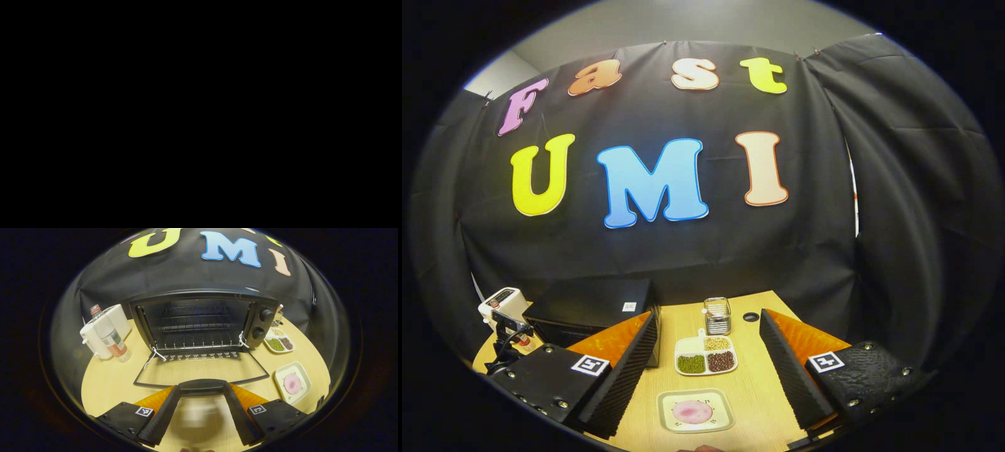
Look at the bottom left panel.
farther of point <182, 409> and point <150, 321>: point <150, 321>
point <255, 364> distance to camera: 23.3 centimeters
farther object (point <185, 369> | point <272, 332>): point <272, 332>
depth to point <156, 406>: 7.8 centimeters
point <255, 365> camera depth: 23.0 centimeters
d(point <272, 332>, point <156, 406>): 45.4 centimeters
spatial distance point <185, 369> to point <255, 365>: 18.6 centimeters
